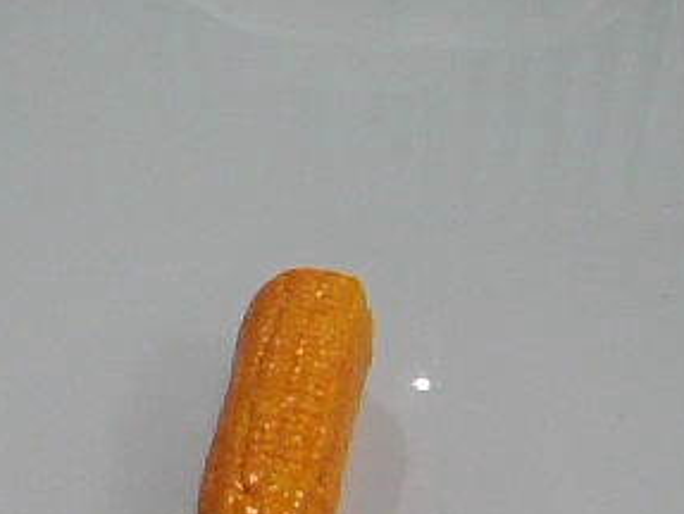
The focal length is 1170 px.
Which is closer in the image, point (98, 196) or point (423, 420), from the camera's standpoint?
point (423, 420)

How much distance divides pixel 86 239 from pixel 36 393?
113mm

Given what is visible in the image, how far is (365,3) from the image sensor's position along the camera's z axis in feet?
2.562

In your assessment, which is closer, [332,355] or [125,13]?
[332,355]

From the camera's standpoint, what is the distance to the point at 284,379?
0.344 meters

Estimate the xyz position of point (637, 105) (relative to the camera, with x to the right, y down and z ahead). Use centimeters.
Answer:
(15.3, -7.8, 63.8)

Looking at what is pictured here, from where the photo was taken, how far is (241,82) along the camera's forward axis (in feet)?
2.176

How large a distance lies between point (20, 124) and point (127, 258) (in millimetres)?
156

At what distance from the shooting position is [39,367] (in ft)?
1.372

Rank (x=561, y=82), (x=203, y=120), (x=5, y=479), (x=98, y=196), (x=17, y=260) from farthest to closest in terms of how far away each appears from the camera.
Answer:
(x=561, y=82) > (x=203, y=120) > (x=98, y=196) > (x=17, y=260) > (x=5, y=479)

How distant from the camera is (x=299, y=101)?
0.641m

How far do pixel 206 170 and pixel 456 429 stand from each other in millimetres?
221

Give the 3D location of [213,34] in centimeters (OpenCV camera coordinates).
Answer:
(-7.9, -13.6, 72.8)

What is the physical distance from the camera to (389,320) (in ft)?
1.483

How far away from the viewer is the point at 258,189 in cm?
54.6

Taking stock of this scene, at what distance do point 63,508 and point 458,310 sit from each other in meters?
0.178

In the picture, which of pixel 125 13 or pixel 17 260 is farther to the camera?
pixel 125 13

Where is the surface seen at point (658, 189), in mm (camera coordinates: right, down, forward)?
(143, -30, 554)

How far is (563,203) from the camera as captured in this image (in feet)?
1.772

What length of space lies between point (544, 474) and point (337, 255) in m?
0.154

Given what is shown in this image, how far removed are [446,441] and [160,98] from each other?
0.318 metres

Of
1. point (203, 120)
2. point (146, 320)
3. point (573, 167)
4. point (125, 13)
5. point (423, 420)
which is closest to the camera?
point (423, 420)

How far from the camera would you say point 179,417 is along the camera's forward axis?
0.395 m
